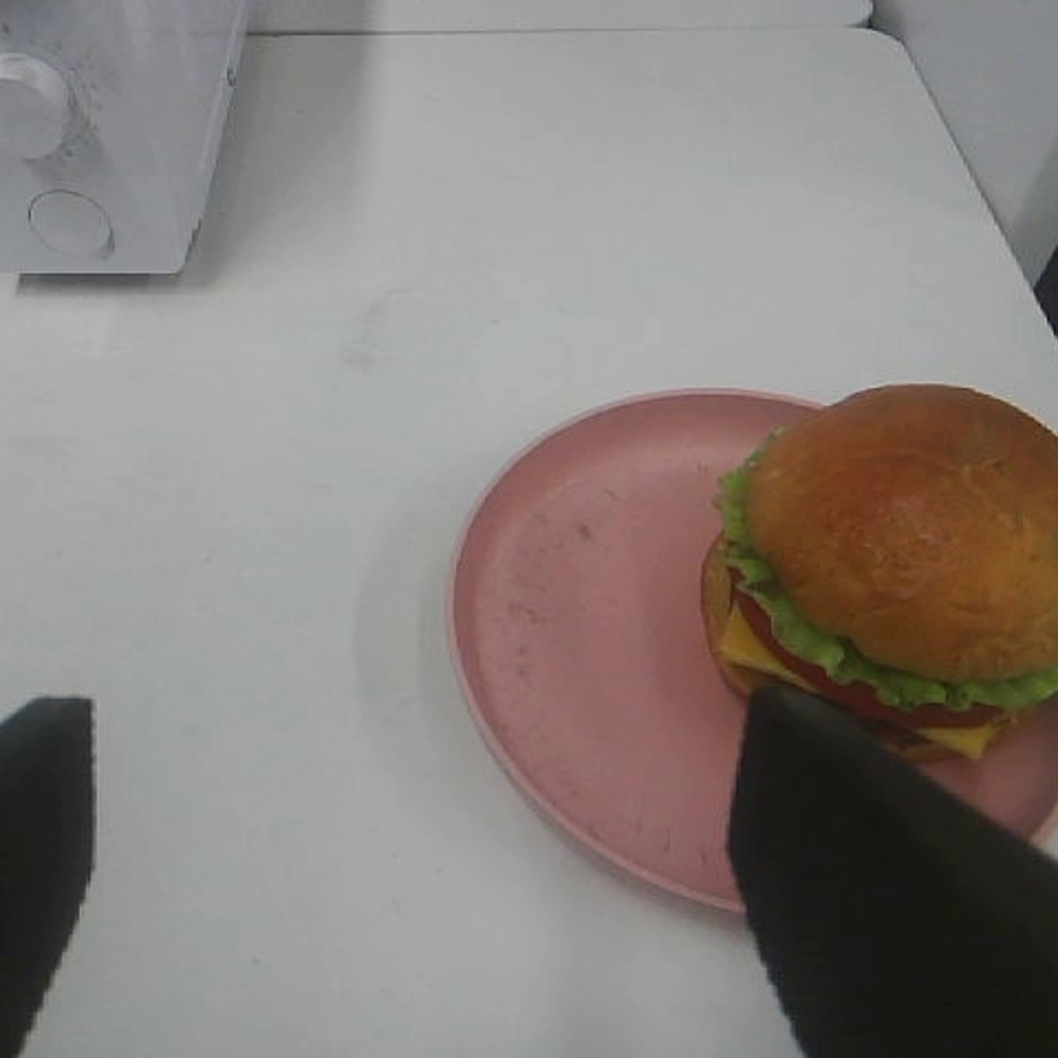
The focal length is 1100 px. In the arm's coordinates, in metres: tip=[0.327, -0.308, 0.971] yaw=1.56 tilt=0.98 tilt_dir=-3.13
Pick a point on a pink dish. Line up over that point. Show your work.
Pink dish: pixel (591, 640)
Where the gripper would land: below the image
Gap right in the image: about 0.064 m
Gap up in the image: about 0.142 m
Image right, in the arm's axes = (cos(yaw), sin(yaw)) = (cos(1.56), sin(1.56)) = (0.011, 1.000)
Image up, in the arm's axes = (-sin(yaw), cos(yaw)) = (-1.000, 0.011)
Move = gap right * image right + gap up * image up = 0.064 * (0.011, 1.000) + 0.142 * (-1.000, 0.011) = (-0.141, 0.066) m
New position = tip + move = (0.327, -0.308) + (-0.141, 0.066) = (0.186, -0.242) m
Length of the move = sqrt((-0.141)^2 + 0.066^2) = 0.156 m
Lined up to begin with (within 0.02 m)? 0.156 >= 0.02, so no
